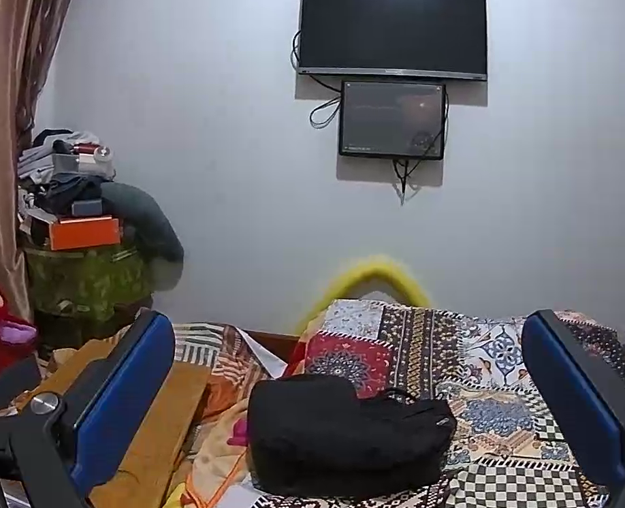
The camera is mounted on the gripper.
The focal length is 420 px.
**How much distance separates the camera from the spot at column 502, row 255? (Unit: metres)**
approx. 1.52 m

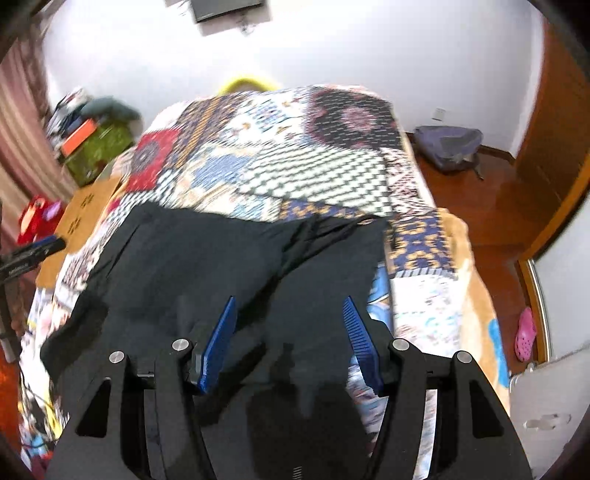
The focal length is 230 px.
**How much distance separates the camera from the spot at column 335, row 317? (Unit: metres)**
approx. 0.22 m

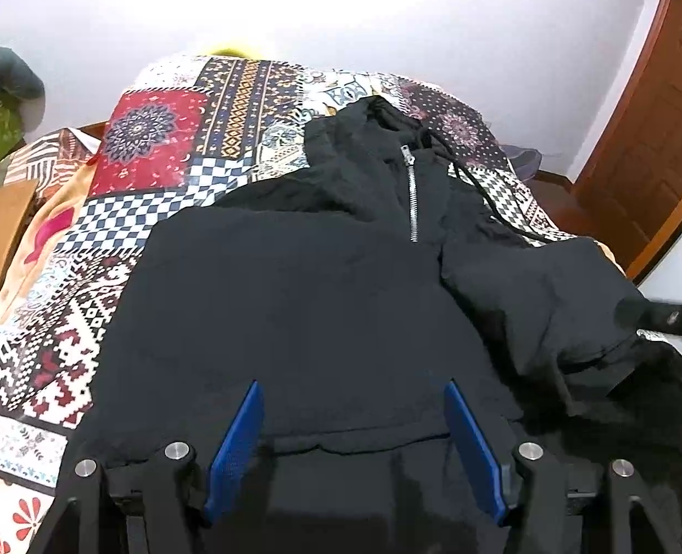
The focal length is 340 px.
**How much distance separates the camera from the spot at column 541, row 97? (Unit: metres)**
approx. 1.37 m

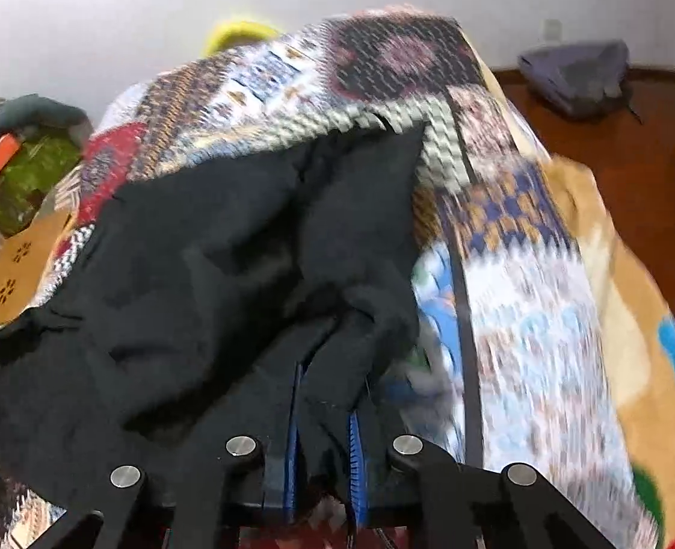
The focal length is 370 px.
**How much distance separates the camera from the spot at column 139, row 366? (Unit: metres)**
approx. 0.23 m

